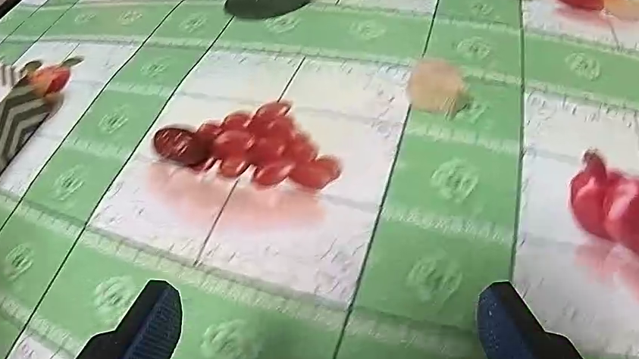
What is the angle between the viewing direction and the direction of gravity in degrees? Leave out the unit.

39

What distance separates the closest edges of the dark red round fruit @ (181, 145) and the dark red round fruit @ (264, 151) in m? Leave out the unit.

0.02

